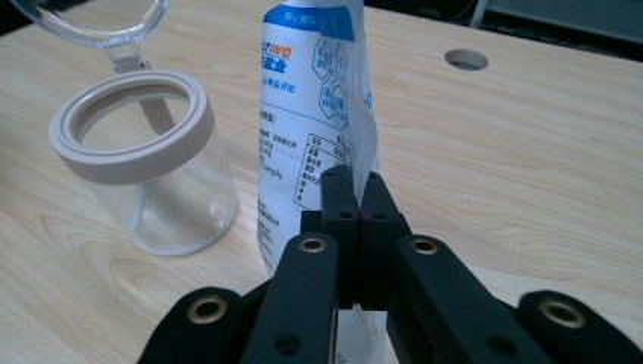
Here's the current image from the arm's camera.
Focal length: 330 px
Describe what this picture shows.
A gripper is closed around a printed packet, with an open clear jar standing to the left on a wooden surface.

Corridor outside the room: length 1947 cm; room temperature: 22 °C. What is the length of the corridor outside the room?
The corridor outside the room is 1947 cm long.

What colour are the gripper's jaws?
The gripper's jaws are black.

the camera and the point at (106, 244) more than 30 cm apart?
No.

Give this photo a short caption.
Gripper holding a packet beside an open jar

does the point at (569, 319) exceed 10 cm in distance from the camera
No.

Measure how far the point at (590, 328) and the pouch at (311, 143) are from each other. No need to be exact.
~10 cm.

